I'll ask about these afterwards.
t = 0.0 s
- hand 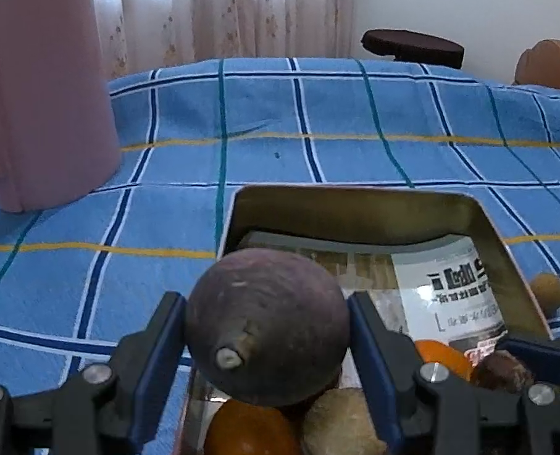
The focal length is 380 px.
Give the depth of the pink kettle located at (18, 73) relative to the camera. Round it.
21 cm.

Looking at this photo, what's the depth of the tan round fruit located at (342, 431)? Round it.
12 cm.

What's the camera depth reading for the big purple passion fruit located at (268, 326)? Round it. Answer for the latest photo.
9 cm.

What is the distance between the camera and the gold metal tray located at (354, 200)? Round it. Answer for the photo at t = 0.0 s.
22 cm.

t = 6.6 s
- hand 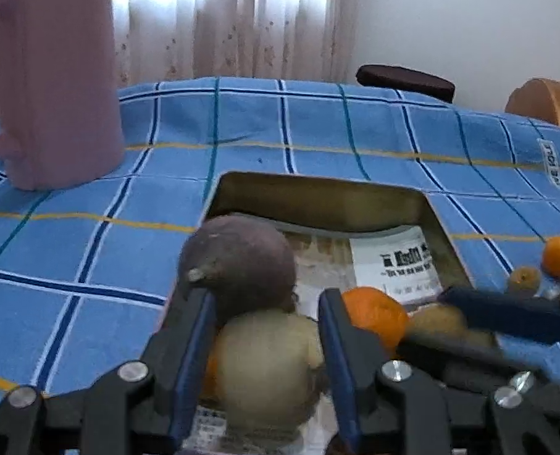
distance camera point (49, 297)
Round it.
20 cm.

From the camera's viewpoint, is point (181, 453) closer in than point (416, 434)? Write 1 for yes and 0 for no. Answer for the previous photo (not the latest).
0

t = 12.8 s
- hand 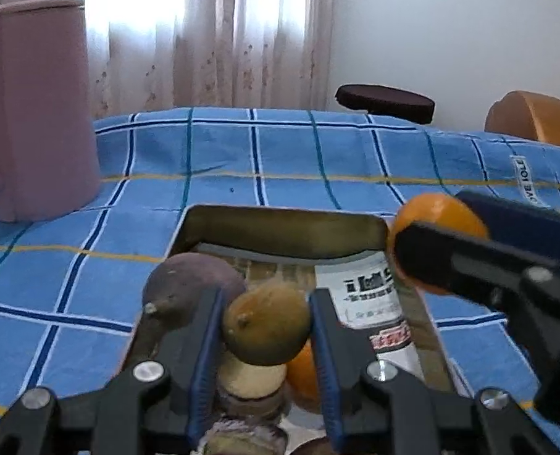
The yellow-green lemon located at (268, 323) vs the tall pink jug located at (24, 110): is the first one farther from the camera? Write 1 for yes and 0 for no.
0

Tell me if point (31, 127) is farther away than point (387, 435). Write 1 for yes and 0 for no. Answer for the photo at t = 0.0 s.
1

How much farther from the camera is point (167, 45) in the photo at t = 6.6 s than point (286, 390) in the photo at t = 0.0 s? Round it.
103 cm.

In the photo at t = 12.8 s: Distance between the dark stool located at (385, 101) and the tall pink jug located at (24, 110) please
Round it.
198 cm.

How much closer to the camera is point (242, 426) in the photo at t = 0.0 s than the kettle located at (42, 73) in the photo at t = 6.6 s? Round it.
14 cm.

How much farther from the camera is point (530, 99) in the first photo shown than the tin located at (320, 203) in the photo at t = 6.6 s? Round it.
10 cm.

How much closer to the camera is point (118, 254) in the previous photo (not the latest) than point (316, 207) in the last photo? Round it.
14 cm.

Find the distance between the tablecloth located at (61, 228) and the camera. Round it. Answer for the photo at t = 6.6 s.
26 cm.

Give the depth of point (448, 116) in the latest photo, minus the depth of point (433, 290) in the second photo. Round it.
213 cm.

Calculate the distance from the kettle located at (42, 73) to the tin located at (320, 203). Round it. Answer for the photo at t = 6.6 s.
26 cm.

